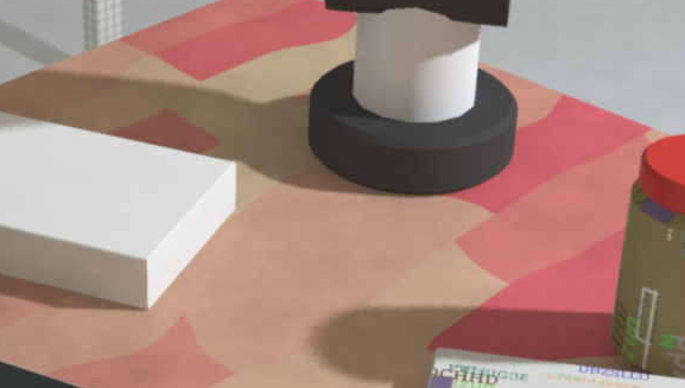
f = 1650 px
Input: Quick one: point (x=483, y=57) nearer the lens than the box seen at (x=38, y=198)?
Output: no
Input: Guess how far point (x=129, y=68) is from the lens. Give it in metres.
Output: approximately 1.055 m
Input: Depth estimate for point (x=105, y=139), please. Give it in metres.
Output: approximately 0.907 m
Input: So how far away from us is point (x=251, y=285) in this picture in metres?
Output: approximately 0.841 m
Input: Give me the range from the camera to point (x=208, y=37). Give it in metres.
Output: approximately 1.101 m
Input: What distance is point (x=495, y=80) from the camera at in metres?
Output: approximately 0.982 m
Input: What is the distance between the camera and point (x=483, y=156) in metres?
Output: approximately 0.927 m
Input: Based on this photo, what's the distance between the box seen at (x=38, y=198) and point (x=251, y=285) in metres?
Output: approximately 0.118 m
